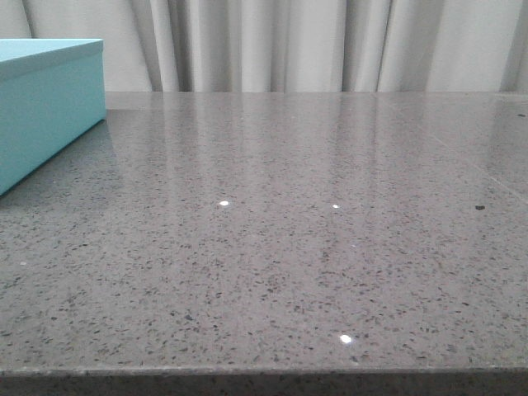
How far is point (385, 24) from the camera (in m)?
0.72
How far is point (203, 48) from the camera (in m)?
0.74
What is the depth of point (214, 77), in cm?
77.7
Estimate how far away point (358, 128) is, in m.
0.78
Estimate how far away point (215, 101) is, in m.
0.78
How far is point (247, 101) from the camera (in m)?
0.76
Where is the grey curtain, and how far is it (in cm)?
(148, 45), 79.0 cm
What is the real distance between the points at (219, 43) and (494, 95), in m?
0.53
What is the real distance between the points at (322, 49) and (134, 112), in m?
0.36
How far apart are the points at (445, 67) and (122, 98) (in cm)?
62.0
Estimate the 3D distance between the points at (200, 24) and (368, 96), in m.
0.33
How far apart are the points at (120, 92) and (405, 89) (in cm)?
53.7
